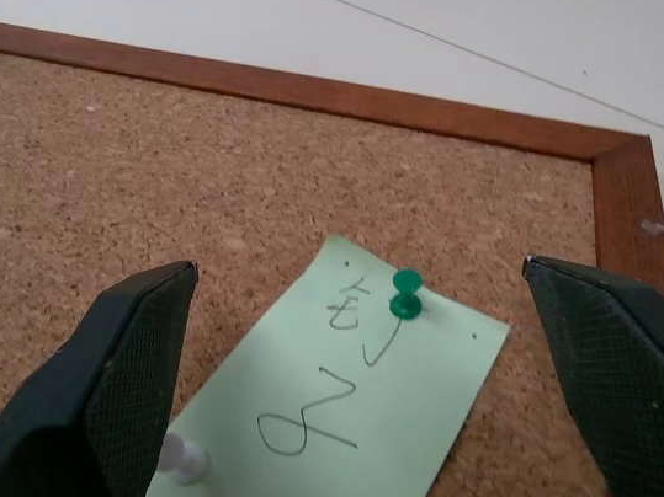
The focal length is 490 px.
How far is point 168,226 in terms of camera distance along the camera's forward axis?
13.6cm

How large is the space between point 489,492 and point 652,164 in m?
0.12

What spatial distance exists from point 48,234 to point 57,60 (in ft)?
0.31

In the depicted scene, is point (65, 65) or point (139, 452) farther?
point (65, 65)

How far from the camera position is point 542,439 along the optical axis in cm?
10.4

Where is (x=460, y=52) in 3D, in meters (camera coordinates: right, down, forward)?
(0.059, -0.091, 0.223)

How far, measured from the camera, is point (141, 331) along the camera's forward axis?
0.231 feet

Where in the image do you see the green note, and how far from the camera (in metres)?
[345,417], 0.105 metres

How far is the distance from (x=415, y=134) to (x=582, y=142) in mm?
54

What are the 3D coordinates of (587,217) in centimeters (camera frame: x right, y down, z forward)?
(7.4, -0.9, 14.3)

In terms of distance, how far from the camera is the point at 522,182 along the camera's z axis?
0.15 m

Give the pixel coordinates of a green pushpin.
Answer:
(405, 295)

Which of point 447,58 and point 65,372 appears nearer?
point 65,372

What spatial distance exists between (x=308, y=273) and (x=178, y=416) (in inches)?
1.84

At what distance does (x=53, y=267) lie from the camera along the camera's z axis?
0.415ft

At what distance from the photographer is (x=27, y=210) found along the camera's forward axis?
0.14 meters

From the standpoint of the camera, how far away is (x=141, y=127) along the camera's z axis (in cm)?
16.3

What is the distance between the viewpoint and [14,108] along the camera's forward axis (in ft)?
0.55

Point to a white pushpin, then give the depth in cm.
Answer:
(179,461), 9.3 cm

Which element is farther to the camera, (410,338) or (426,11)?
(426,11)
